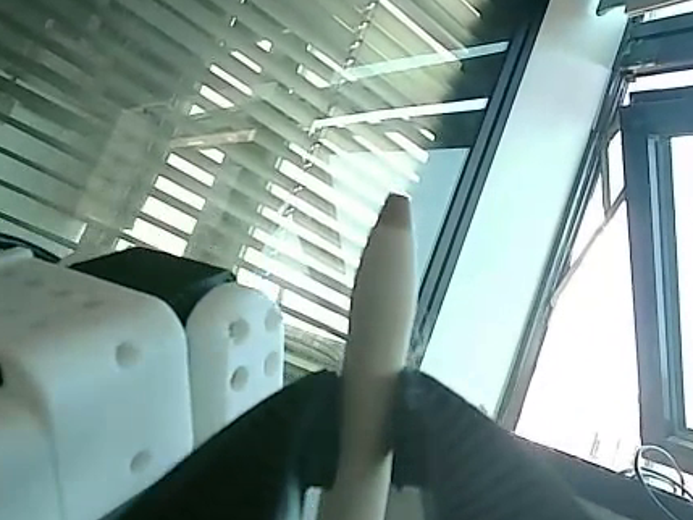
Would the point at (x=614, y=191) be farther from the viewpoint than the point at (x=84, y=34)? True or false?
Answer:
True
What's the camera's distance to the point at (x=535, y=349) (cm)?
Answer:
96 cm
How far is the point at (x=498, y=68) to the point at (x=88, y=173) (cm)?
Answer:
51 cm
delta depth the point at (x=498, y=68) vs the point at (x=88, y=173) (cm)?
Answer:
24 cm
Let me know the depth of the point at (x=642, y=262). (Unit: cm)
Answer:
103 cm
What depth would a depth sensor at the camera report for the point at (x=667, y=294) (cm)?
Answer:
103 cm
